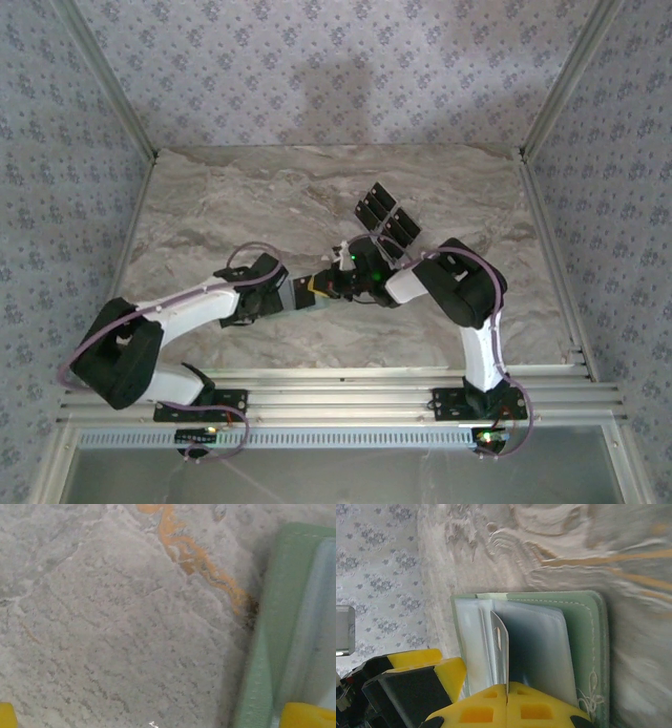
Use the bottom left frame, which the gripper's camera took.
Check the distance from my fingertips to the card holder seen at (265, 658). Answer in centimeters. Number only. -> 4.5
